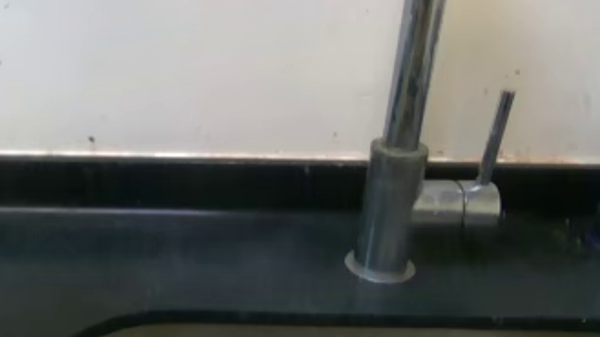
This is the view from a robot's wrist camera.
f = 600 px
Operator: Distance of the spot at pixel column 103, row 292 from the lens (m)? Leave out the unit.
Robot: 0.385
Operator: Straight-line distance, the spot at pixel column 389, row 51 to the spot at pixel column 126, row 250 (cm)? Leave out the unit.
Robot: 26.4
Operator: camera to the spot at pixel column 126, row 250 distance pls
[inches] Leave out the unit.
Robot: 17.2
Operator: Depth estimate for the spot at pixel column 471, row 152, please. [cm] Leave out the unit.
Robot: 55.5
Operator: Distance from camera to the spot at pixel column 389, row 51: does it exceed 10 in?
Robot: yes
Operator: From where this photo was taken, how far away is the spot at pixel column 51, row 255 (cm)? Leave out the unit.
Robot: 41.8
